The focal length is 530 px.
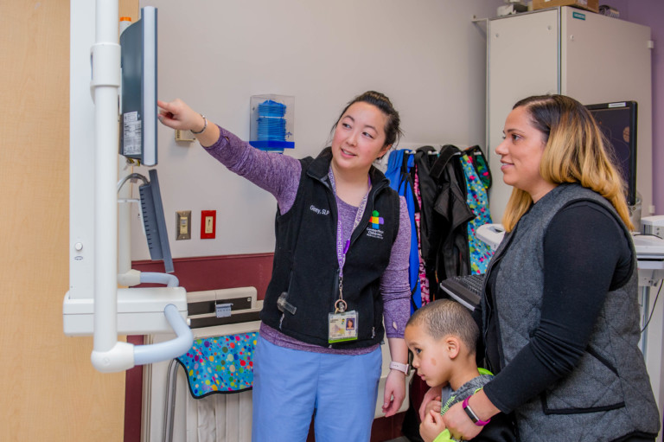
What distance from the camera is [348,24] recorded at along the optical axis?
2.83 m

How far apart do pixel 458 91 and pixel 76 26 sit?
2.67 metres

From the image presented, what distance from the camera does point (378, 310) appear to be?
1703 millimetres

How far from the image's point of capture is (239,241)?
8.21 ft

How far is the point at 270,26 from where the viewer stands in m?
2.54

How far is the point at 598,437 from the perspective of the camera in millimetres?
1100

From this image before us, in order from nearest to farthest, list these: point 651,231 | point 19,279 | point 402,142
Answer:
point 19,279
point 651,231
point 402,142

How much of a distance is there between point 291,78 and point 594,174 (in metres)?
1.78

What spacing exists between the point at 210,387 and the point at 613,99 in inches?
111

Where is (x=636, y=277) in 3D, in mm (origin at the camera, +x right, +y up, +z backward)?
(667, -123, -1156)

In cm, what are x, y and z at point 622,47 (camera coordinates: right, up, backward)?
(177, 106, -322)

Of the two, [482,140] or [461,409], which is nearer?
[461,409]

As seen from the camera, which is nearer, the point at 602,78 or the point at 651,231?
the point at 651,231

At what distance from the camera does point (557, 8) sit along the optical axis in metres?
2.99

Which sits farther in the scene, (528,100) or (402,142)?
(402,142)

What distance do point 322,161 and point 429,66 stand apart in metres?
1.81

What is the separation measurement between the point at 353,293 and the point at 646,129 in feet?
8.90

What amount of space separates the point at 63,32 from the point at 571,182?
4.57 ft

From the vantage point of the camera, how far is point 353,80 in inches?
112

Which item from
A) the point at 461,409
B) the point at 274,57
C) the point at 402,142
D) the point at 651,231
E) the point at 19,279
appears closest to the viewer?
the point at 461,409

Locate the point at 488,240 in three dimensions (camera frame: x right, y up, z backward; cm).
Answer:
(57, -7, -191)

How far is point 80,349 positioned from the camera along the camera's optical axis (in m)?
1.57

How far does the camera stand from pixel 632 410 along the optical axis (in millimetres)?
1111
